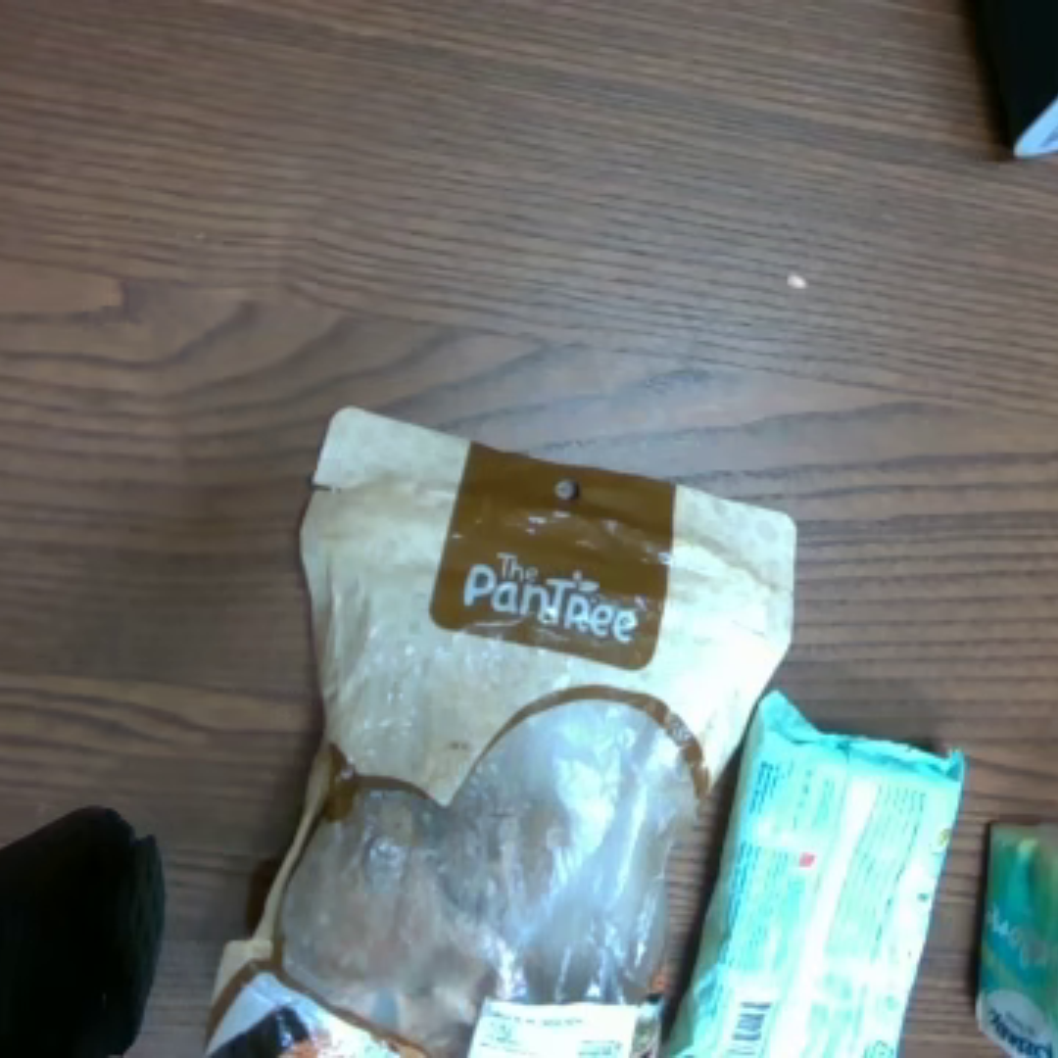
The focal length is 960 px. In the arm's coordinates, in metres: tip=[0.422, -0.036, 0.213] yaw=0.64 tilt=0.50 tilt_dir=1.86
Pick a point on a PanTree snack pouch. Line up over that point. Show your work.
PanTree snack pouch: at (556, 601)
Spot straight below the gripper: (481, 652)
Offset right in the picture ≈ 0.022 m
Offset up in the picture ≈ 0.015 m
Picture right, in the arm's axes = (cos(yaw), sin(yaw)) = (cos(0.64), sin(0.64)) = (0.802, 0.597)
Picture up, in the arm's axes = (-sin(yaw), cos(yaw)) = (-0.597, 0.802)
Move = offset right × picture right + offset up × picture up = 0.022 × (0.802, 0.597) + 0.015 × (-0.597, 0.802) = (0.009, 0.025) m
New position = tip + move = (0.422, -0.036) + (0.009, 0.025) = (0.431, -0.011) m
Distance to move = √(0.009² + 0.025²) = 0.027 m
Lined up to begin with (within 0.02 m)? 0.027 ≥ 0.02, so no
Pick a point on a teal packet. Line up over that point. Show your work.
Teal packet: at (844, 818)
Spot straight below the gripper: (481, 652)
Offset right in the picture ≈ 0.116 m
Offset up in the picture ≈ -0.055 m
Picture right, in the arm's axes = (cos(yaw), sin(yaw)) = (cos(0.64), sin(0.64)) = (0.802, 0.597)
Picture up, in the arm's axes = (-sin(yaw), cos(yaw)) = (-0.597, 0.802)
Move = offset right × picture right + offset up × picture up = 0.116 × (0.802, 0.597) + (-0.055) × (-0.597, 0.802) = (0.126, 0.025) m
New position = tip + move = (0.422, -0.036) + (0.126, 0.025) = (0.548, -0.011) m
Distance to move = √(0.126² + 0.025²) = 0.128 m
Lined up to begin with (within 0.02 m)? 0.128 ≥ 0.02, so no
